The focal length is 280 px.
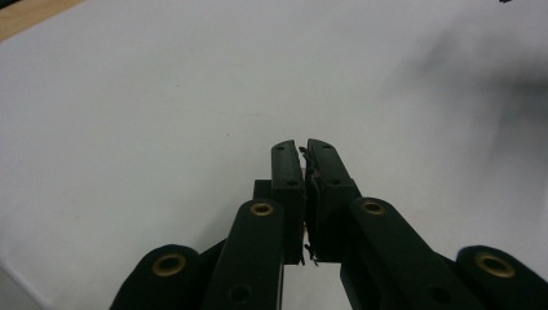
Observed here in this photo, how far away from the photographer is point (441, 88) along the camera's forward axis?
239mm

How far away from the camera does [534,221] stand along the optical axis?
178 mm

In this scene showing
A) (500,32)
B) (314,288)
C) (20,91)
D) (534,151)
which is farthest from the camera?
(500,32)

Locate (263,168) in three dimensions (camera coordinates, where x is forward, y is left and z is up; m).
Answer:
(0.197, 0.008, -0.009)

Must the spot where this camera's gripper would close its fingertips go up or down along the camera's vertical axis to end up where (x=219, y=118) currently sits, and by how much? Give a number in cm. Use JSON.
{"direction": "up", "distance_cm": 3.6}

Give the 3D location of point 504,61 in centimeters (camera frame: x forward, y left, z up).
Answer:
(25.7, -21.3, 8.7)

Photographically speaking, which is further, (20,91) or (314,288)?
(20,91)

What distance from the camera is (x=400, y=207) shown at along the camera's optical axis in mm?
182

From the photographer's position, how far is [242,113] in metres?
0.22

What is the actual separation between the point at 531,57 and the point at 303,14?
0.722 ft

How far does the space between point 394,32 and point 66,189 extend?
1.022 ft

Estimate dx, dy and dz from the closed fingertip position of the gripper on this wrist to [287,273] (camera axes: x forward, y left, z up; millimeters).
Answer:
(47, 2, -60)

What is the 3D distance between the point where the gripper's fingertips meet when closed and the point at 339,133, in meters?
0.11

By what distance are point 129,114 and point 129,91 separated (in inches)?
1.03

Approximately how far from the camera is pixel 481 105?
0.23m

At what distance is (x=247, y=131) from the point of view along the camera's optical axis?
0.701ft

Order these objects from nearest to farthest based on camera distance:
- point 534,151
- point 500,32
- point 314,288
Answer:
point 314,288 → point 534,151 → point 500,32

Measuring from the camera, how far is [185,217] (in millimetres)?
177

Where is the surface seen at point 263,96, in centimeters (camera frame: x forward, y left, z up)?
(23.3, 0.9, 4.9)

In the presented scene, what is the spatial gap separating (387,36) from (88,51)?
0.29 metres

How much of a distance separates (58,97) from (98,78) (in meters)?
0.03

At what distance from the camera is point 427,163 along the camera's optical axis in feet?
0.66

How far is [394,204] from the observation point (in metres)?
0.18

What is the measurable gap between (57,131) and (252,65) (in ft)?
0.54

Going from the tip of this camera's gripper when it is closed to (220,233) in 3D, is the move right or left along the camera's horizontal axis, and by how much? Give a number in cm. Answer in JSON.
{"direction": "left", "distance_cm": 4.3}

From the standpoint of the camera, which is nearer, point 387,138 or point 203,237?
point 203,237

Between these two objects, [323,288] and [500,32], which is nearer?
[323,288]
